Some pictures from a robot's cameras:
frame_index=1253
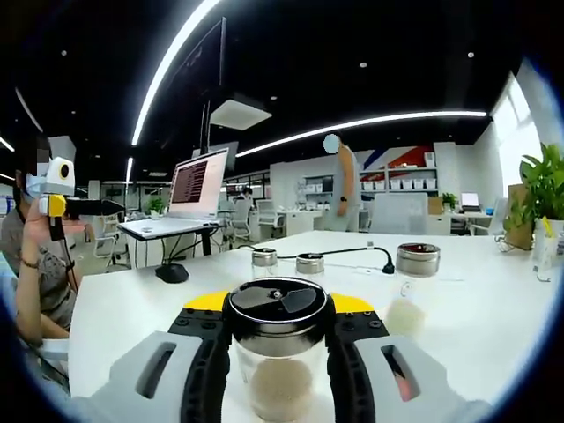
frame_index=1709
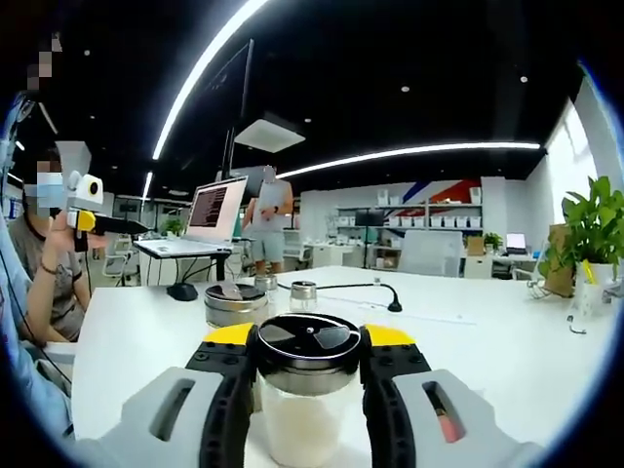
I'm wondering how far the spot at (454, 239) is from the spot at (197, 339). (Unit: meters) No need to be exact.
Roughly 1.46 m.
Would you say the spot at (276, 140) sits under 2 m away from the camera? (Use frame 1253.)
Nope
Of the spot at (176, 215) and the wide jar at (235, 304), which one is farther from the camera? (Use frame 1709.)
The spot at (176, 215), I'd say.
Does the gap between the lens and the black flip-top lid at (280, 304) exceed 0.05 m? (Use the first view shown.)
Yep
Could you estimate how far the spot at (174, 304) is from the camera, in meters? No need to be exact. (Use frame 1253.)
Around 0.26 m.
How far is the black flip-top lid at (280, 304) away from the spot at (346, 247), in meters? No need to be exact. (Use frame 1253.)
roughly 0.67 m
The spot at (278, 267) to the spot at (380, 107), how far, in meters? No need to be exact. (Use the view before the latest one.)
Roughly 3.83 m in a straight line.
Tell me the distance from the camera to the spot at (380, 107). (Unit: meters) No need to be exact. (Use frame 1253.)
Approximately 2.90 m.
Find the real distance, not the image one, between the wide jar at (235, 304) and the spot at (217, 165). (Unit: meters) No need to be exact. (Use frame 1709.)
Best guess: 5.04 m.
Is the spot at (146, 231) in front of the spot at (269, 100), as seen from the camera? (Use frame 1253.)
Yep
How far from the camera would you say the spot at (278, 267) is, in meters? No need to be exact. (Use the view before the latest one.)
Approximately 0.50 m.
